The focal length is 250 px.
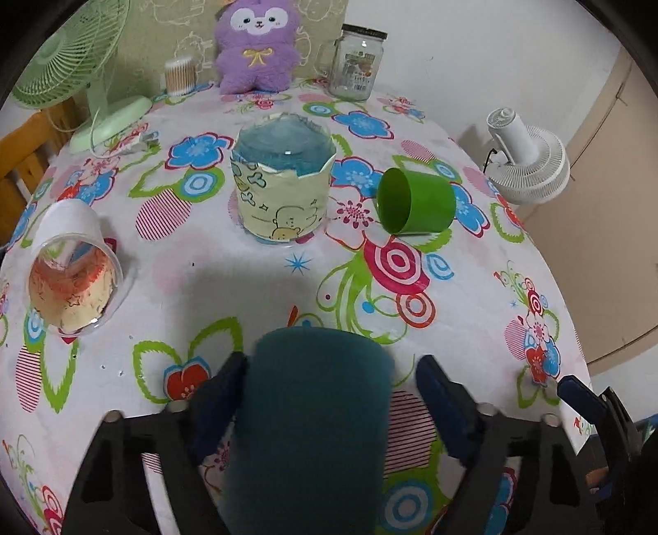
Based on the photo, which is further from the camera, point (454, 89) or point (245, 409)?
point (454, 89)

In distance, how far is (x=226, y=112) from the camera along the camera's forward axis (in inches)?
10.52

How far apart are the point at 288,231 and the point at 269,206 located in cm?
2.7

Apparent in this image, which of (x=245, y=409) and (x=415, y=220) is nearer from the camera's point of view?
(x=245, y=409)

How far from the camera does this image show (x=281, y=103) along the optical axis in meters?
0.30

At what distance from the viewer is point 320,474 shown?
0.07 metres

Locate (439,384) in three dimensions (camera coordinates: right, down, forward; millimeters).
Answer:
(42, 38, 88)

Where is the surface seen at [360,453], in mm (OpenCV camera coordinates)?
(11, 65, 83)

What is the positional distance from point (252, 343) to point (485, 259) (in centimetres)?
21.7

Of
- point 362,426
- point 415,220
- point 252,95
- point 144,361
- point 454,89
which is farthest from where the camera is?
point 454,89

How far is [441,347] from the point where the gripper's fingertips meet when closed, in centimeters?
8.2

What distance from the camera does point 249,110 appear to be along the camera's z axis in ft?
0.90

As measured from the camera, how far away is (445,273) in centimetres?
19.2

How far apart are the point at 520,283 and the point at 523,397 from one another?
118 millimetres

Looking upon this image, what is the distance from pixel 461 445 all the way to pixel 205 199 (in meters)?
0.23

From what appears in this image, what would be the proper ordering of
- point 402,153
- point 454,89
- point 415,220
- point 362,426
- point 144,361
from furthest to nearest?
point 454,89
point 402,153
point 415,220
point 144,361
point 362,426

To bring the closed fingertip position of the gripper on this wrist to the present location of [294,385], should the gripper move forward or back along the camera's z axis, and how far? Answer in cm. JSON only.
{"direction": "back", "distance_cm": 3.4}

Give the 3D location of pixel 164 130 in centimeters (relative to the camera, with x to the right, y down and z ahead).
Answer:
(-22.2, -20.8, 23.3)

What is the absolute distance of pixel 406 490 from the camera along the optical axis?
0.362ft

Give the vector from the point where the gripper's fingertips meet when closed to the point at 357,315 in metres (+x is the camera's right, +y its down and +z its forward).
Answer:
(0.017, -0.016, 0.030)

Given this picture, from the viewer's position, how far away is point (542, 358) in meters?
0.17

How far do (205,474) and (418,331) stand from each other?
0.16 metres

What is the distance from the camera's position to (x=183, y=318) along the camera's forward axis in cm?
13.7

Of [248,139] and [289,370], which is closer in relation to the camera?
[289,370]

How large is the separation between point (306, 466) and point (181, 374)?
92 millimetres

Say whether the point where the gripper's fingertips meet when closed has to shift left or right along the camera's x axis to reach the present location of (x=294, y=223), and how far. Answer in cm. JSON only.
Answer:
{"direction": "left", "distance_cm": 2.3}

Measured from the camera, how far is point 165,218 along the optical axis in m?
0.17
